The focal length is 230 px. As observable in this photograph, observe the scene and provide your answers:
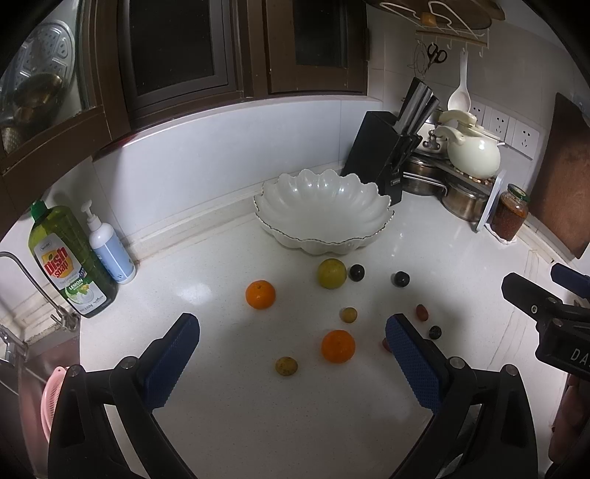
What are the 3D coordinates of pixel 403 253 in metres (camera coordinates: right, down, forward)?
(0.223, 0.007, 0.419)

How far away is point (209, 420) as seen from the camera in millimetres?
214

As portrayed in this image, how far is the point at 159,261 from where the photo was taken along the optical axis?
43.2cm

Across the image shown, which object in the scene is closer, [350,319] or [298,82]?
[350,319]

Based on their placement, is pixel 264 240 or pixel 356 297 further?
pixel 264 240

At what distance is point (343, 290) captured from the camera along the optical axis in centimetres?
36.5

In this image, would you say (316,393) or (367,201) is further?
(367,201)

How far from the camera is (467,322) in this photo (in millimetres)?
290

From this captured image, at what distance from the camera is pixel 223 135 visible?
0.41m

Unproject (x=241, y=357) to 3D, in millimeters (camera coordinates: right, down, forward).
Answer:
(-70, 150, 285)

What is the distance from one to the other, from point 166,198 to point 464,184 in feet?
2.35

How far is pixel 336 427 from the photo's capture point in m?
0.21

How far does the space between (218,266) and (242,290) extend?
0.266 feet

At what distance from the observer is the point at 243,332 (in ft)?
1.03

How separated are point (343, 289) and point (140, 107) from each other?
597 millimetres

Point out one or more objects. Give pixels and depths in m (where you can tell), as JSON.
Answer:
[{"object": "empty white scalloped bowl", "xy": [325, 213], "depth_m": 0.514}, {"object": "dish soap bottle", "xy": [69, 261]}, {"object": "yellow-green fruit", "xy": [332, 273], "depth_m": 0.347}, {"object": "sink tap", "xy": [32, 284]}, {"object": "pump bottle", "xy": [110, 247], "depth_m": 0.323}]

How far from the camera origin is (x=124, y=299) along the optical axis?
13.94 inches

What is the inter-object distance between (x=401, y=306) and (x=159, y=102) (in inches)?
26.09
